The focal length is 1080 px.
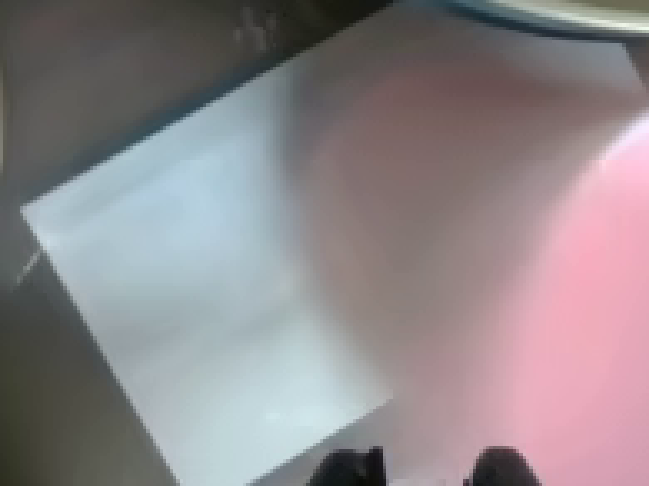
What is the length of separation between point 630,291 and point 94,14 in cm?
12.3

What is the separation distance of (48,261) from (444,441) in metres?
0.088

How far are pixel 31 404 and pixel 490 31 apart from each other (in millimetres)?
118

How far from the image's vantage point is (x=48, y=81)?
0.699ft

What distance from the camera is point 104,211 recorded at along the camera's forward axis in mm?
217

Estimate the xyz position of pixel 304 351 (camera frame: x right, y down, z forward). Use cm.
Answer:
(-0.4, 2.1, 22.4)

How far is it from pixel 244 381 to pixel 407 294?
0.037m

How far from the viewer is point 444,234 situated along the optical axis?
22.2 cm

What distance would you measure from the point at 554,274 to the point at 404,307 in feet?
0.105

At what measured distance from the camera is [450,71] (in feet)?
0.712

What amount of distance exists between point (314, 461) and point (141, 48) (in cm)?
9.0

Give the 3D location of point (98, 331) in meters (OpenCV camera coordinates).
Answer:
(-0.044, 0.017, 0.220)

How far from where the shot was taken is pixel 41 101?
213 mm

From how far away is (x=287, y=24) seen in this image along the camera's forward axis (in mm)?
214

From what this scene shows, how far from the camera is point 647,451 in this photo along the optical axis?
23.2cm

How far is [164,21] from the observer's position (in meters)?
0.212

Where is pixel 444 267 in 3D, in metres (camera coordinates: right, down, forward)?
(0.025, 0.005, 0.223)

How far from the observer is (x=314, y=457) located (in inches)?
8.95
